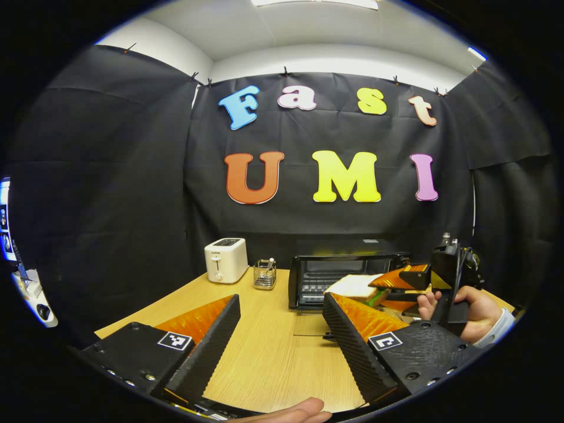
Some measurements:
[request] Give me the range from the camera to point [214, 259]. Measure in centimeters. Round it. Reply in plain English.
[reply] In this image, the depth of point [214, 259] is roughly 64 centimetres.
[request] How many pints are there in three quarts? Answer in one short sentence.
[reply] There are six pints in three quarts.
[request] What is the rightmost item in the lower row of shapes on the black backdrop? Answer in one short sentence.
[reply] It is a letter I.
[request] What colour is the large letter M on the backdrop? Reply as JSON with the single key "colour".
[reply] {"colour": "yellow"}
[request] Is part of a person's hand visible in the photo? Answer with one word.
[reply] Yes
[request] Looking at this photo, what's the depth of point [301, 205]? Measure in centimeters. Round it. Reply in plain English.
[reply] Point [301, 205] has a depth from the camera of 92 centimetres.
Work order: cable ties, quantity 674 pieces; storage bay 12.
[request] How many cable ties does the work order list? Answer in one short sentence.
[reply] The work order lists 674 cable ties.
